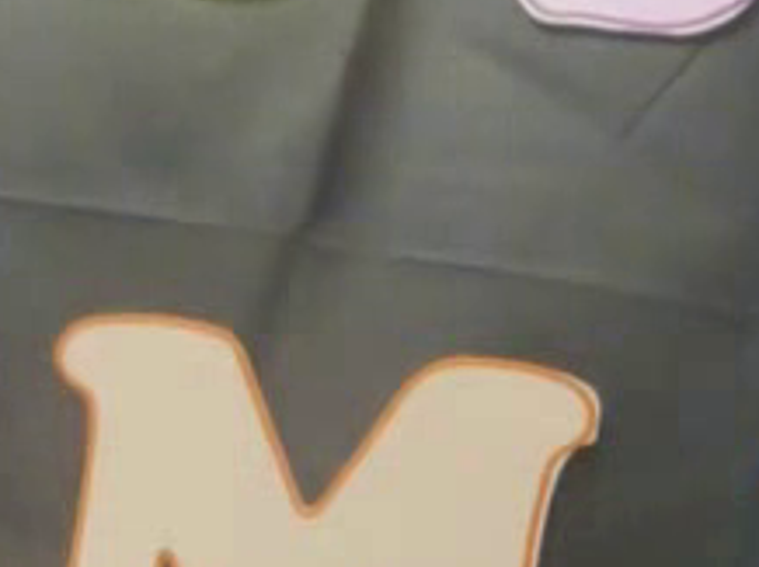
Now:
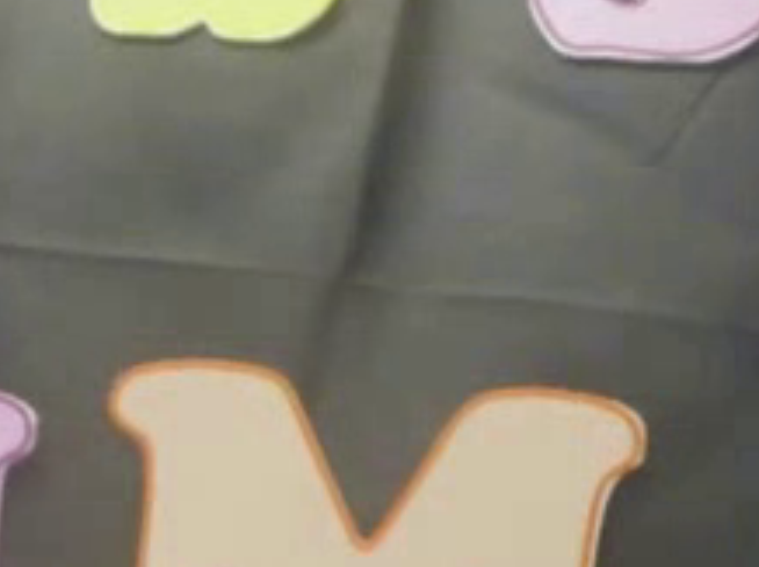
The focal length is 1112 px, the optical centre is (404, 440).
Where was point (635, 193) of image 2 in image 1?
[604, 164]
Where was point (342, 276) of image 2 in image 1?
[300, 236]
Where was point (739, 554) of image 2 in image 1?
[693, 539]
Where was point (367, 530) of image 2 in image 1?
[311, 497]
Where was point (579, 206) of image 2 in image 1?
[546, 176]
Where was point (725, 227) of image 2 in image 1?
[695, 204]
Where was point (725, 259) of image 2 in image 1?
[693, 236]
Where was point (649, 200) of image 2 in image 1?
[618, 172]
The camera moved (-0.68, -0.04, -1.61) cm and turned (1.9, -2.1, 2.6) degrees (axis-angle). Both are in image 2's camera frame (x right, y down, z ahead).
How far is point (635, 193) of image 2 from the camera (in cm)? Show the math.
Same point in image 1: (604, 164)
Lens distortion: too large to triangulate
Depth ≈ 74.8 cm
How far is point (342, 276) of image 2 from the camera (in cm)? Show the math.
Same point in image 1: (300, 236)
Lens distortion: too large to triangulate
Depth ≈ 76.9 cm
